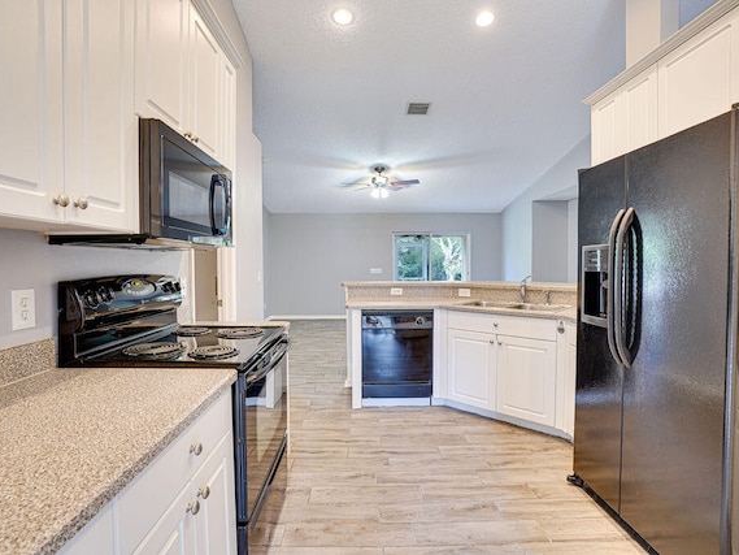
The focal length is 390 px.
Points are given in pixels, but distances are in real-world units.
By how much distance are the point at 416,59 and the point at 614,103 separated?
1.76 m

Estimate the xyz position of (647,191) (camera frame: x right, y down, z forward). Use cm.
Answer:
(114, -35, 160)

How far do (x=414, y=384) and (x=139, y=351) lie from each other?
91.4 inches

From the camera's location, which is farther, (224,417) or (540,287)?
(540,287)

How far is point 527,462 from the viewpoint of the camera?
240cm

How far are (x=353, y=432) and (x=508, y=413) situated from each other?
116 centimetres

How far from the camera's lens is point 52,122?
0.90 m

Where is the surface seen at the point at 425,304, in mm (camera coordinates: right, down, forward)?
(478, 235, 3335)

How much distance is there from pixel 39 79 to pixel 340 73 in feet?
10.0

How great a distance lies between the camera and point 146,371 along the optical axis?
130 centimetres

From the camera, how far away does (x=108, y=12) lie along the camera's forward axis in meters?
1.10

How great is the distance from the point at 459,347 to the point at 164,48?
2.70 meters

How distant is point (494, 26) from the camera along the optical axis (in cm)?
298

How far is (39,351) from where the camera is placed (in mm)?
1239

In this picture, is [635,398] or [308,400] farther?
[308,400]

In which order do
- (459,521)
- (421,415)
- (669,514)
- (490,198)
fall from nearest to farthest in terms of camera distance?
(669,514) < (459,521) < (421,415) < (490,198)

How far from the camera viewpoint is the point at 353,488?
6.95ft

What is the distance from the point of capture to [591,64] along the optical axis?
3.50m

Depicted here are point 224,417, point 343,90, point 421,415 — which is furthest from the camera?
point 343,90

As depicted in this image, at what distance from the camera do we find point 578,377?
84.1 inches

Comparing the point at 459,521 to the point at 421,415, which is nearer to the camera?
the point at 459,521

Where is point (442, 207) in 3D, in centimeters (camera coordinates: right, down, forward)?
(155, -150, 829)

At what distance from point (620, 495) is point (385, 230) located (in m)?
7.28
